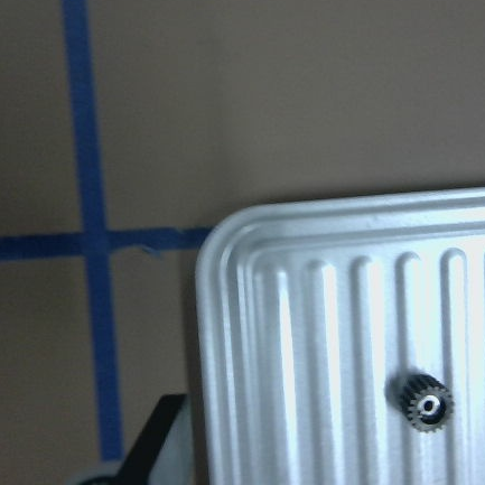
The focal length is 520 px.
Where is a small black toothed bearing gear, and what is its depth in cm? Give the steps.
Position in the image: (427, 400)
Endpoints: (408, 418), (442, 384)
Span in pixels = √((442 - 408)² + (418 - 384)²) = 48 px
True span ≈ 2.0 cm
Depth = focal length · true span / span in pixels = 520 · 2.0 / 48 = 21.7 cm
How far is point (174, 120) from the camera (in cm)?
21.4
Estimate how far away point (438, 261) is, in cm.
22.8
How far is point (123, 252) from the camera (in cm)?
21.7
